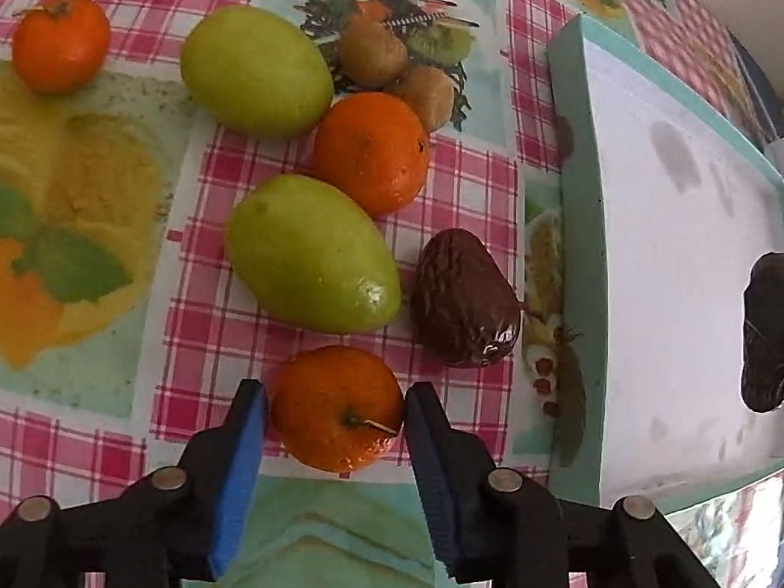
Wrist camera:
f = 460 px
Input: If someone said the green mango is to the right of the dark avocado in this photo, would they be right?
Output: no
Input: Held up as a printed transparency and seen from its printed side, which side of the dark avocado would the green mango be on, right or left?
Output: left
